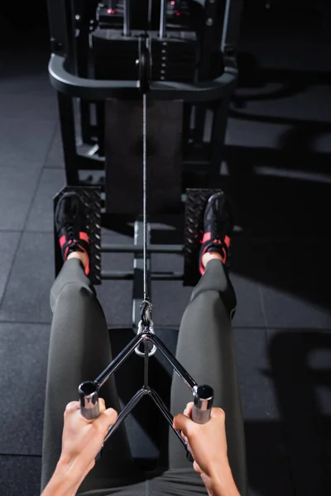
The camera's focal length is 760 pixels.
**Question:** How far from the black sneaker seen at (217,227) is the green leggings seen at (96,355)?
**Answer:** ~0.69 m

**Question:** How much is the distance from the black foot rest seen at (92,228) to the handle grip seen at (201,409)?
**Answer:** Just about 1.07 m.

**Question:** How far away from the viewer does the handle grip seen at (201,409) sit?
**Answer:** Roughly 1.32 m from the viewpoint.

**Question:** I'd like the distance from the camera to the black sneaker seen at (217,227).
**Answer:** Somewhere near 2.25 m.

